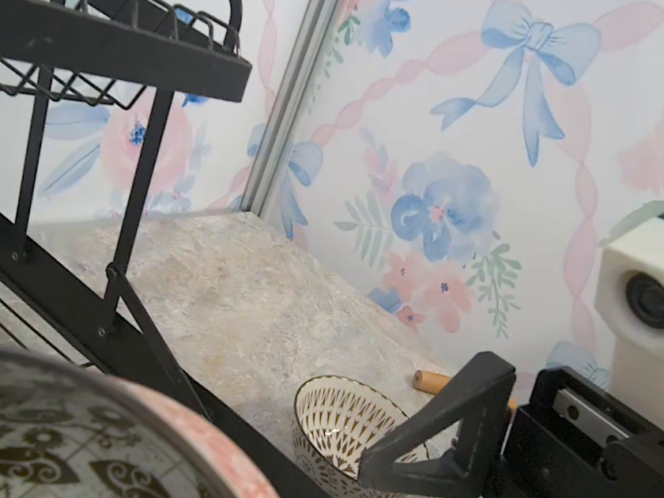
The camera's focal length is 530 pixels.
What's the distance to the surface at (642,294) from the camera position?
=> Around 0.161 m
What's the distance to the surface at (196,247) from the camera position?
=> Around 0.651 m
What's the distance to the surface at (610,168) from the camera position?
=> Around 0.673 m
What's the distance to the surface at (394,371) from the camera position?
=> Around 0.612 m
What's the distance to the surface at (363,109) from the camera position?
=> Around 0.816 m
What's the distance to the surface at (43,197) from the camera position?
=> Around 0.575 m
